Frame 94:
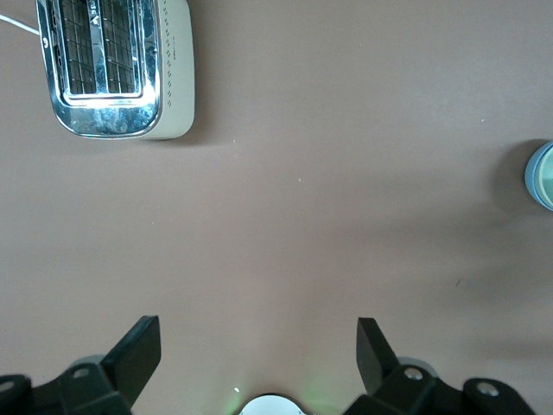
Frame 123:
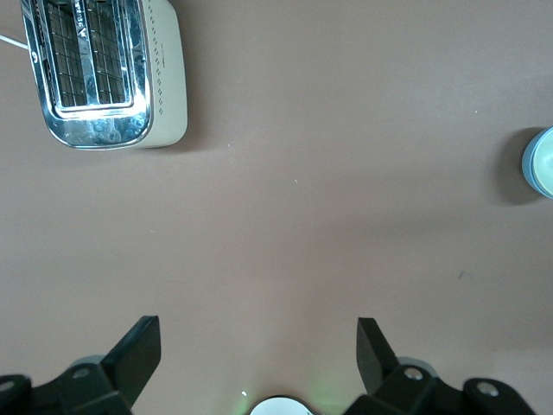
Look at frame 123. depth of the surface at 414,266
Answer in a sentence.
The depth is 0.647 m.
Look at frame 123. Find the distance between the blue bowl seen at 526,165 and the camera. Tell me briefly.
Depth: 0.567 m.
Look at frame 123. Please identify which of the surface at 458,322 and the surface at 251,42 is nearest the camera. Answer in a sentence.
I'd say the surface at 251,42.
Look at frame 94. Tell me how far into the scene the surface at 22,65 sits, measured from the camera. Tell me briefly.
Roughly 0.601 m from the viewpoint.
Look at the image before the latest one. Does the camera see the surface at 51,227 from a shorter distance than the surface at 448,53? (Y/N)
N.
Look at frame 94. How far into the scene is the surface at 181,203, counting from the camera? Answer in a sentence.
It's roughly 0.642 m from the lens.
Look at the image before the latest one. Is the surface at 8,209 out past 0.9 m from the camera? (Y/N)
N.
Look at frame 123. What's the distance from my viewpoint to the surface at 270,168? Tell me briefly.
0.620 m or so.
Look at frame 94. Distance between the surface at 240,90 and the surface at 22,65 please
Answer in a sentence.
My estimate is 0.399 m.
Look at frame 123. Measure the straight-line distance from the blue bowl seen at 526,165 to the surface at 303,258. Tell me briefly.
About 0.421 m, straight-line.
